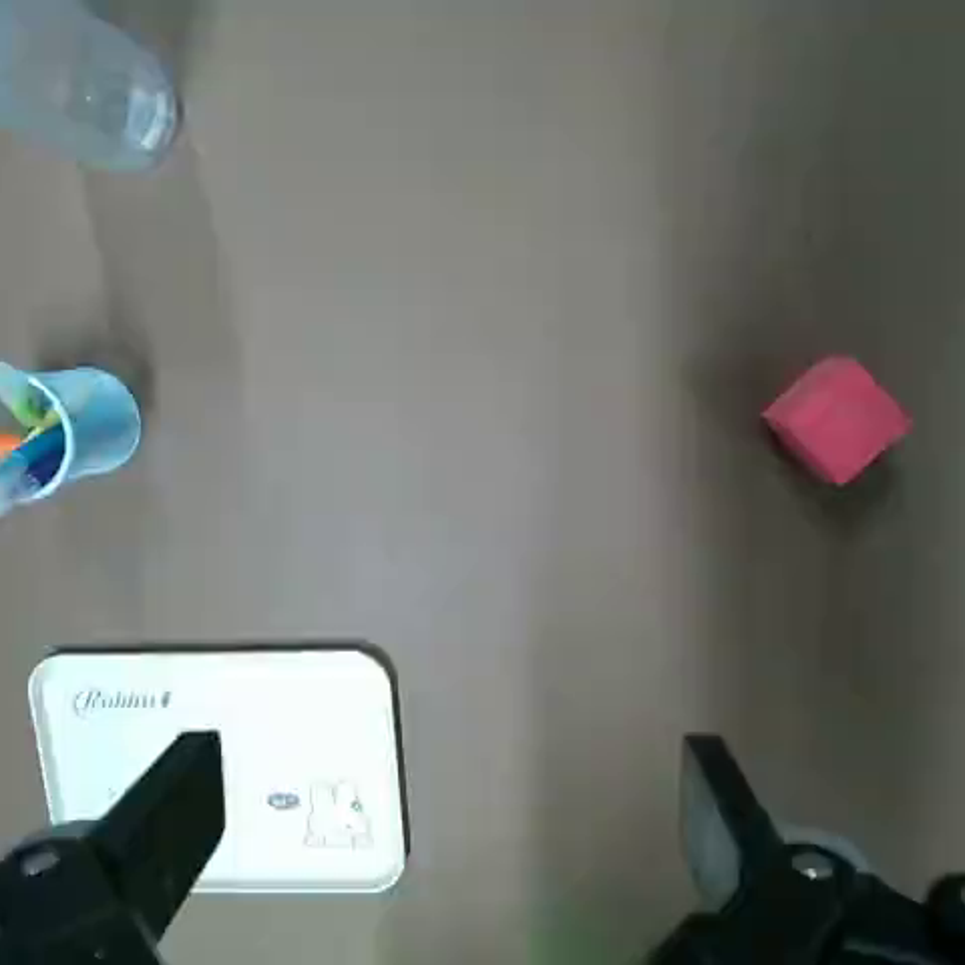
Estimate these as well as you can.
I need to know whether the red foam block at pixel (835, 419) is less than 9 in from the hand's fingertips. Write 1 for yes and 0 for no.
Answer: 0
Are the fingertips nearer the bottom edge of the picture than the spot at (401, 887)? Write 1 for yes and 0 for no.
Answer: 0
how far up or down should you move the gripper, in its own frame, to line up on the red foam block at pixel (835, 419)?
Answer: 2.1 in up
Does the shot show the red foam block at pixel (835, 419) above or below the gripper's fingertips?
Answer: above
